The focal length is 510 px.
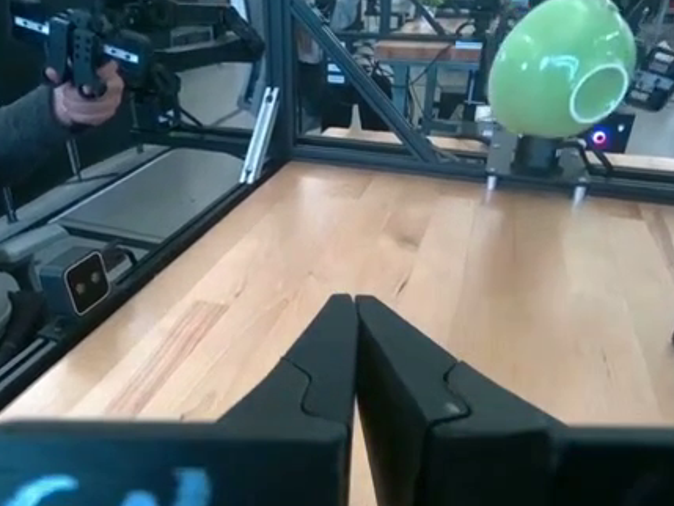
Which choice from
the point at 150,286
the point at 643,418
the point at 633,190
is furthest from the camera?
the point at 633,190

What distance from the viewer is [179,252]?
1.953 ft

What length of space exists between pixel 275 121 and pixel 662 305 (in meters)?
0.635

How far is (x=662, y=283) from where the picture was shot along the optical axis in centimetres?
54.6

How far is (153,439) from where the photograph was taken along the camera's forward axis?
0.035 meters

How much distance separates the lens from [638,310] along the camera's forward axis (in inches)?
19.82

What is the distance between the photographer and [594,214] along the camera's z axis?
694 mm

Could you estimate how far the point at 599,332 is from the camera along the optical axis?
1.552ft

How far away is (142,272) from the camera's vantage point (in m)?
0.526

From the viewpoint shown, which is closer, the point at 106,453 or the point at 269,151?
the point at 106,453

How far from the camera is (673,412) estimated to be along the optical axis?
0.387 m

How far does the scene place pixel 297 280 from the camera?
1.799 ft

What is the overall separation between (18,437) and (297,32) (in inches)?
35.28

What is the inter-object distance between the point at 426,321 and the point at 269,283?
165 millimetres

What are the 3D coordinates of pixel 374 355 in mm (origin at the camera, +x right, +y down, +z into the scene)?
(6, 17, 87)

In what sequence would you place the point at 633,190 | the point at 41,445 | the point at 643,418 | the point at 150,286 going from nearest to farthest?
the point at 41,445 < the point at 643,418 < the point at 150,286 < the point at 633,190

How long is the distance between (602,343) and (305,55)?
651mm

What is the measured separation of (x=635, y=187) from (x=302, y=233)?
46.4 centimetres

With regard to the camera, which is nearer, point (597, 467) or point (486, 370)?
point (597, 467)

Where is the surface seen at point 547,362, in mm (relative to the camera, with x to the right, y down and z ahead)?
(172, 90, 437)

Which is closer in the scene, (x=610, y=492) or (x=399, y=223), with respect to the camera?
(x=610, y=492)

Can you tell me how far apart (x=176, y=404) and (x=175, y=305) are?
144mm

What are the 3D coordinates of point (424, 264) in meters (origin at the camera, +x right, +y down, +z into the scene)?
(0.096, 0.013, 0.584)
